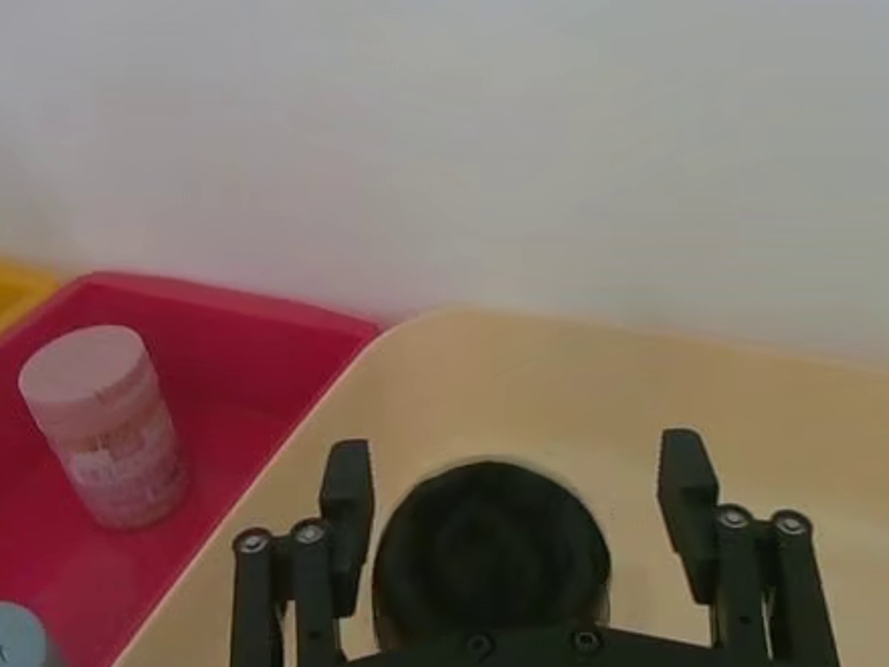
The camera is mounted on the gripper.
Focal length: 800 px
> Longest visible extent of the pink canister? (Unit: m) Digits only.
0.090
> Camera distance of the pink canister? (Unit: m) Digits only.
0.314
